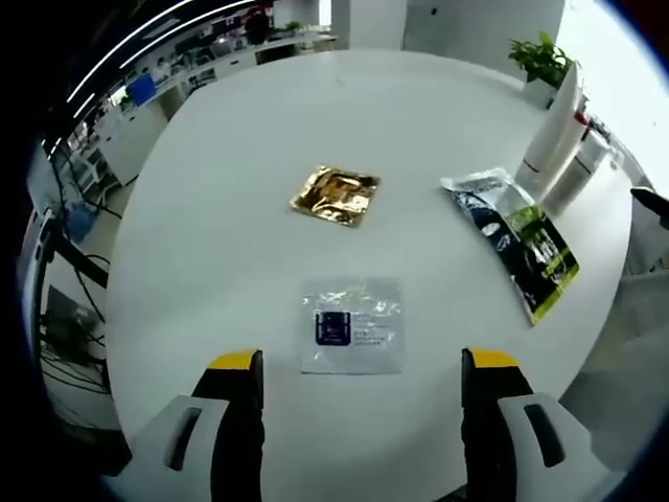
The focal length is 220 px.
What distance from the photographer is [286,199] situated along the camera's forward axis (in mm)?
189

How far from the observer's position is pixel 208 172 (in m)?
0.215

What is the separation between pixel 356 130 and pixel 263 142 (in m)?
0.120

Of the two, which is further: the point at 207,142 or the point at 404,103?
the point at 404,103

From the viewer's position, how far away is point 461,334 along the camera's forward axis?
0.134m

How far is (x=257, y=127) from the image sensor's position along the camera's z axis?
0.262 m

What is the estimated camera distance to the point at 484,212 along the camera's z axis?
181mm

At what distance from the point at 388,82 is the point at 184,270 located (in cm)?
50.3

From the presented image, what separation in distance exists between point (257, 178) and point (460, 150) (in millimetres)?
244

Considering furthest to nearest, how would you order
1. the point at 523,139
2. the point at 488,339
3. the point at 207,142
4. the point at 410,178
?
1. the point at 523,139
2. the point at 207,142
3. the point at 410,178
4. the point at 488,339

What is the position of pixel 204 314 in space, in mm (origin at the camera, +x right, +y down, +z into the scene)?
(-116, 43, 136)

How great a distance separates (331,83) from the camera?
0.356m

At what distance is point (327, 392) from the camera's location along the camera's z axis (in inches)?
4.59

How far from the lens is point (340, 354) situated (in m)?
0.129

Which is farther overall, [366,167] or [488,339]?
[366,167]

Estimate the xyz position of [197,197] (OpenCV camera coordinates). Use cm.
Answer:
(-18.0, -6.8, 19.4)

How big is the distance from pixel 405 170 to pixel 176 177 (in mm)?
303

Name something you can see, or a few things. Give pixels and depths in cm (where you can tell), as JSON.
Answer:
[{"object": "gold sachet", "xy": [337, 196], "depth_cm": 19.0}, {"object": "clear sachet", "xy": [352, 326]}]
